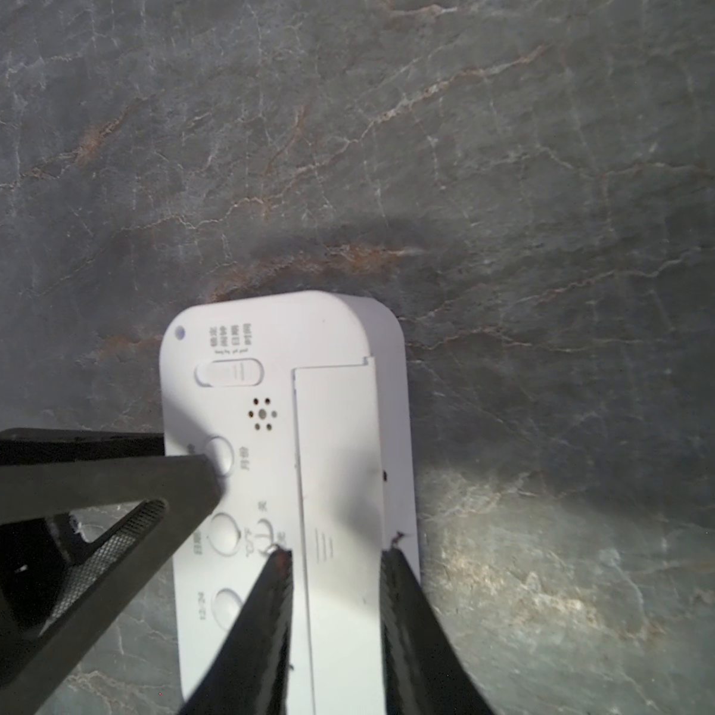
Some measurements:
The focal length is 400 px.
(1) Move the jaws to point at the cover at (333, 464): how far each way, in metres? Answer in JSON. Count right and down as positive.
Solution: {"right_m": 0.000, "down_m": -0.012}
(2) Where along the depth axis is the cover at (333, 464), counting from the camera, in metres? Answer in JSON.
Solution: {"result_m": 0.110}
